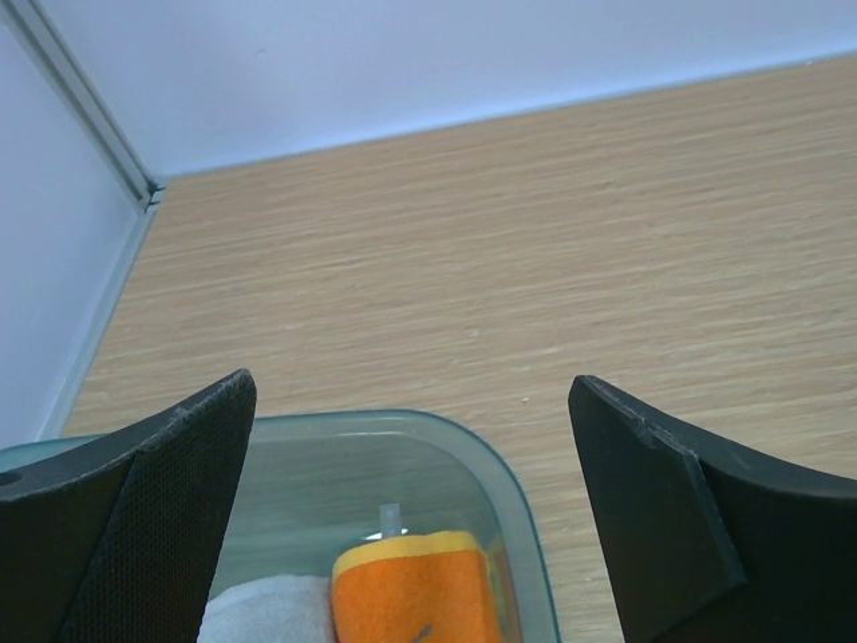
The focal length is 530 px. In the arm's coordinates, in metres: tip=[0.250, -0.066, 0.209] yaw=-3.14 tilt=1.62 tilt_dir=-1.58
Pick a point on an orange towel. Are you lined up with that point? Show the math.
Orange towel: at (403, 588)
Where the gripper would land, going straight down: (467, 557)
Offset right in the picture: about -0.029 m
Offset up in the picture: about -0.015 m
Picture right, in the arm's axes = (cos(yaw), sin(yaw)) = (cos(-3.14), sin(-3.14)) = (-1.000, -0.002)
Picture up, in the arm's axes = (-sin(yaw), cos(yaw)) = (0.002, -1.000)
Move = offset right * picture right + offset up * picture up = -0.029 * (-1.000, -0.002) + (-0.015) * (0.002, -1.000) = (0.029, 0.015) m
New position = tip + move = (0.250, -0.066) + (0.029, 0.015) = (0.279, -0.051) m
Length of the move = sqrt(0.029^2 + 0.015^2) = 0.033 m
Lined up (within 0.02 m)? 0.033 >= 0.02, so no
